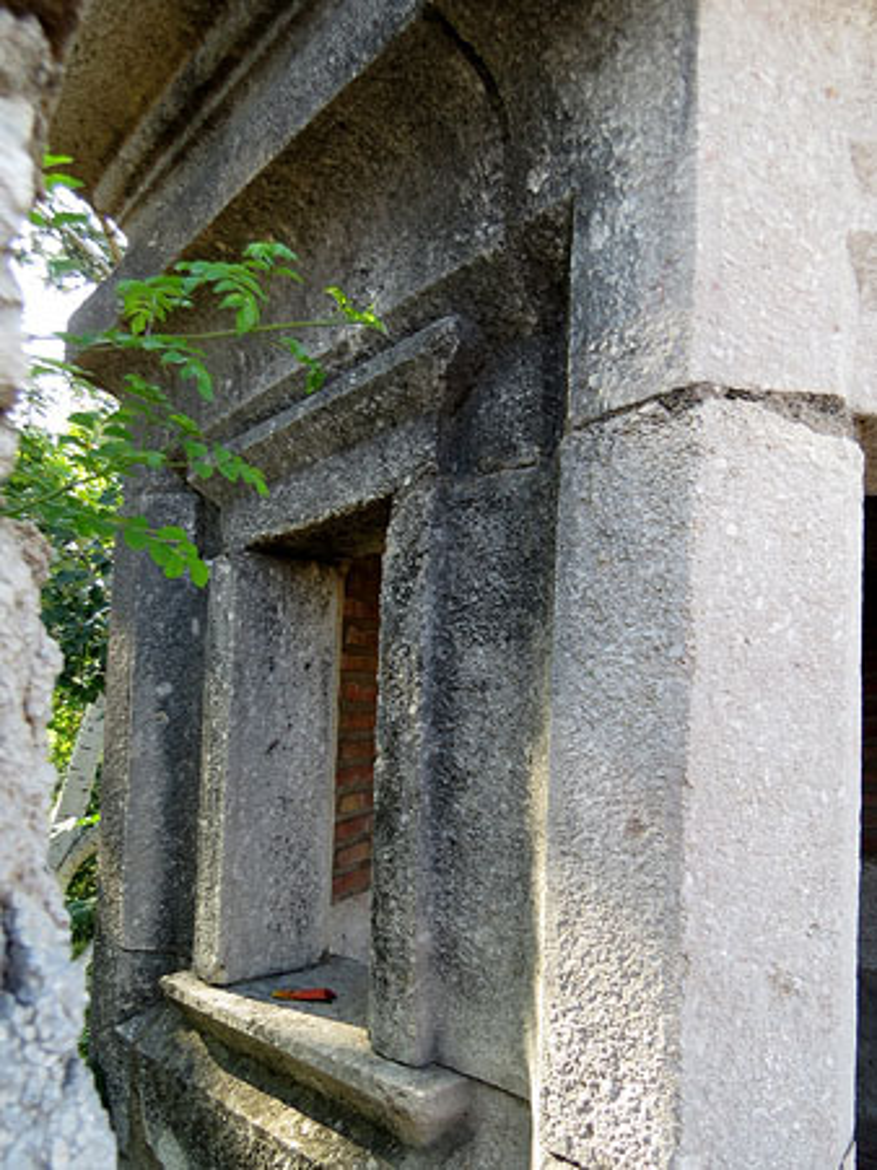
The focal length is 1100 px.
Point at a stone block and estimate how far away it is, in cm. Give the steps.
Location: (268, 766)
Edge pixels: (258, 974), (278, 559)
Apparent size = sqrt((278 - 258)^2 + (974 - 559)^2) = 415 px
True size ≈ 80.8 cm
Depth = focal length * true size / apparent size = 1100 * 80.8 / 415 = 214.2 cm
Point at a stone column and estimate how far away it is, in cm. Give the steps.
Location: (149, 779)
Edge pixels: (123, 1142), (164, 473)
Apparent size = sqrt((164 - 123)^2 + (1142 - 473)^2) = 670 px
True size ≈ 142.7 cm
Depth = focal length * true size / apparent size = 1100 * 142.7 / 670 = 234.3 cm
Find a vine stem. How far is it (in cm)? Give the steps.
Location: (211, 333)
Edge pixels: (32, 341), (343, 322)
Apparent size = sqrt((343 - 32)^2 + (341 - 322)^2) = 312 px
True size ≈ 46.0 cm
Depth = focal length * true size / apparent size = 1100 * 46.0 / 312 = 162.2 cm
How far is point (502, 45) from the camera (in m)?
1.543
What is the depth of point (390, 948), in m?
1.634
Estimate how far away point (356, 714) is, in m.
2.485
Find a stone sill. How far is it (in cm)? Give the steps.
Location: (328, 1049)
Edge pixels: (164, 976), (463, 1116)
Apparent size = sqrt((463 - 164)^2 + (1116 - 976)^2) = 330 px
True size ≈ 51.5 cm
Depth = focal length * true size / apparent size = 1100 * 51.5 / 330 = 171.7 cm
